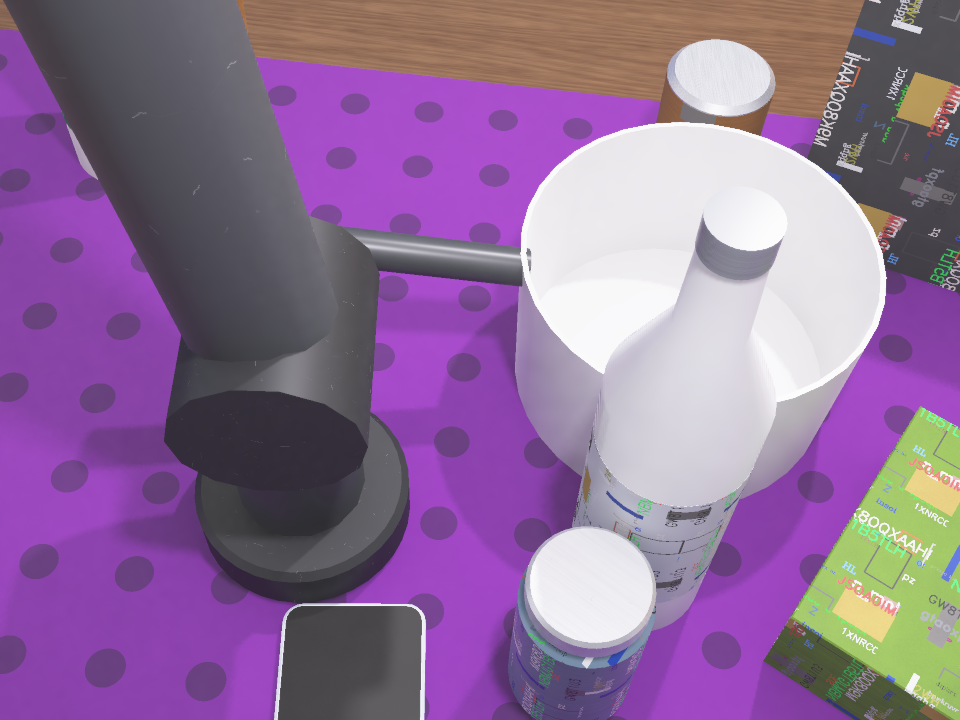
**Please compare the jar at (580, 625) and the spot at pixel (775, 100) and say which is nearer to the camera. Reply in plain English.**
The jar at (580, 625), by the look of it.

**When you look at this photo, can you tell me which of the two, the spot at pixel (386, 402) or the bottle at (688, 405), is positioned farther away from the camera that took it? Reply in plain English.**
The spot at pixel (386, 402) is deeper.

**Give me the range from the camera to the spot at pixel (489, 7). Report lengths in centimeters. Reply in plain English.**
About 236.3 centimetres.

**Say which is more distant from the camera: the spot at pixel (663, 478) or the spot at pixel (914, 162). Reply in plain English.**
The spot at pixel (914, 162) is deeper.

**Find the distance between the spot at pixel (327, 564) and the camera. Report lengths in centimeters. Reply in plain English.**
The spot at pixel (327, 564) sits about 63.9 centimetres away.

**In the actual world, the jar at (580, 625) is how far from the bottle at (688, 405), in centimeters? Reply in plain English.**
11.7 centimetres

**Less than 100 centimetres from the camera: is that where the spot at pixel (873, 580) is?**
yes

